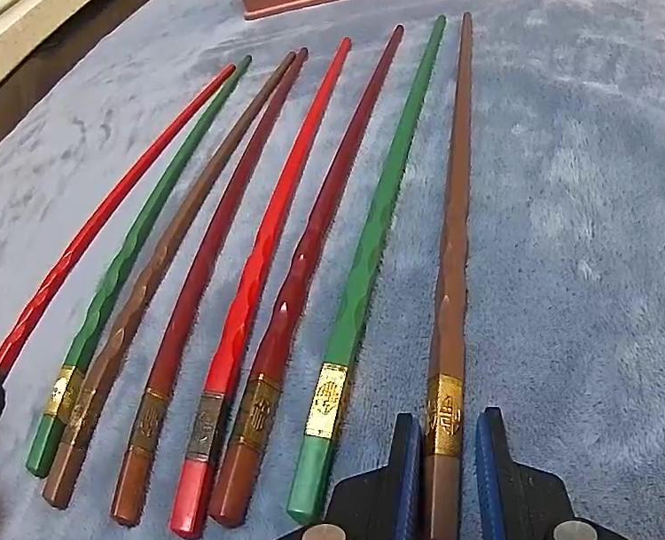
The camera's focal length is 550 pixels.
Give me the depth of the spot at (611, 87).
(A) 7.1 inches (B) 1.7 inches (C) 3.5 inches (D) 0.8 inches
(A) 7.1 inches
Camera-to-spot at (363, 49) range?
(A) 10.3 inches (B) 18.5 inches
(A) 10.3 inches
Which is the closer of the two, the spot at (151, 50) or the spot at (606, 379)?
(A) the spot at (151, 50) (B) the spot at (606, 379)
(B) the spot at (606, 379)
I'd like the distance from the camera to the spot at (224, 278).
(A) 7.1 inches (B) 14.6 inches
(A) 7.1 inches
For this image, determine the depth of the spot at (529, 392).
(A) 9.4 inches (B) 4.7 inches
(B) 4.7 inches
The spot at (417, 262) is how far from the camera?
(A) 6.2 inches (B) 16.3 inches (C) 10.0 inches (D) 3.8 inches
(A) 6.2 inches
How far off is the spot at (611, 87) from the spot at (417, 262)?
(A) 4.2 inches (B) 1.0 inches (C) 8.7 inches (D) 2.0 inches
(A) 4.2 inches
